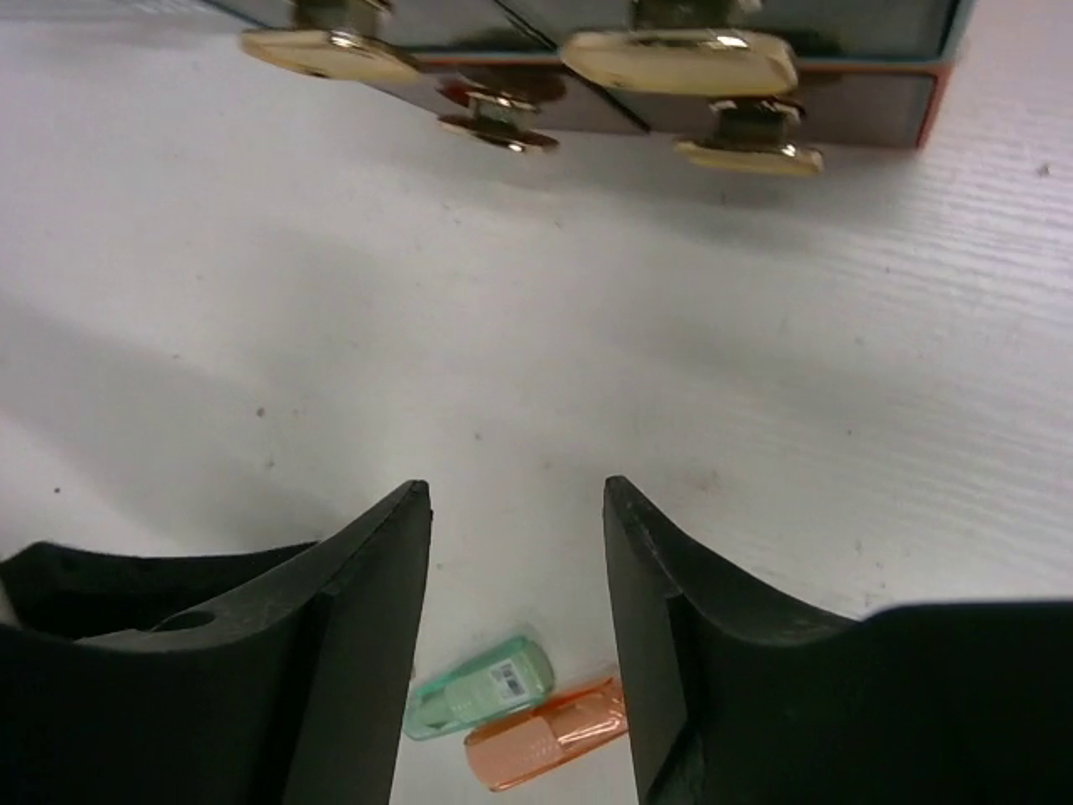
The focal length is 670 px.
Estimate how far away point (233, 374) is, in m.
0.339
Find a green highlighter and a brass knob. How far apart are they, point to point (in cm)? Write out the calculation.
Green highlighter: at (505, 680), depth ≈ 26.7 cm
Brass knob: at (344, 51), depth ≈ 13.6 cm
Offset across the image ≈ 18.6 cm
Depth offset = 26.7 − 13.6 = 13.1 cm
Total distance = √(offset across the image² + depth offset²) = √(18.6² + 13.1²) = 22.8 cm
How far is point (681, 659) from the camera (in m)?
0.070
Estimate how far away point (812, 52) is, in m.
0.127
